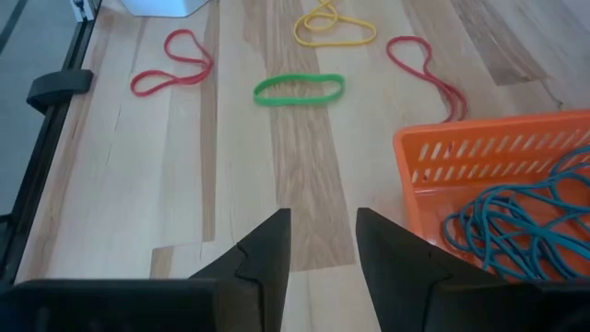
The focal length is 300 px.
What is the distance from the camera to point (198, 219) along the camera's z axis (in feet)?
0.69

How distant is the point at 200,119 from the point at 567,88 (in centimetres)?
28.3

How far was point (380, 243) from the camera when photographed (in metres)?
0.08

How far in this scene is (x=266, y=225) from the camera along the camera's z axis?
0.290 ft

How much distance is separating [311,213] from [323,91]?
0.10 metres

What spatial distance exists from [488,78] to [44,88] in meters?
0.39

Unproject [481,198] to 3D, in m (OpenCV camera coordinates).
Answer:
(0.112, 0.018, 0.179)

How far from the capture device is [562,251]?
6.62 inches

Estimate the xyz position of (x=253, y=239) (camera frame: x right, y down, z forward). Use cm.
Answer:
(-1.1, 1.9, 7.8)

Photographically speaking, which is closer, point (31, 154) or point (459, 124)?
point (459, 124)

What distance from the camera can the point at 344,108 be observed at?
23.6cm

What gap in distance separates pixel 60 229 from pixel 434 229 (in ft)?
0.86

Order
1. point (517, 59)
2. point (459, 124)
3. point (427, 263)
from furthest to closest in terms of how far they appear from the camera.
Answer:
point (517, 59)
point (459, 124)
point (427, 263)

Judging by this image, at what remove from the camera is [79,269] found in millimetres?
202

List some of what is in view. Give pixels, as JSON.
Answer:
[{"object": "red band", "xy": [193, 79]}, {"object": "green band", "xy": [299, 89]}]

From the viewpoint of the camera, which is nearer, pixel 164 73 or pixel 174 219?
pixel 174 219

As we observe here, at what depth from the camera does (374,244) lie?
87mm

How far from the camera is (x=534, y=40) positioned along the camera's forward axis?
0.801 feet
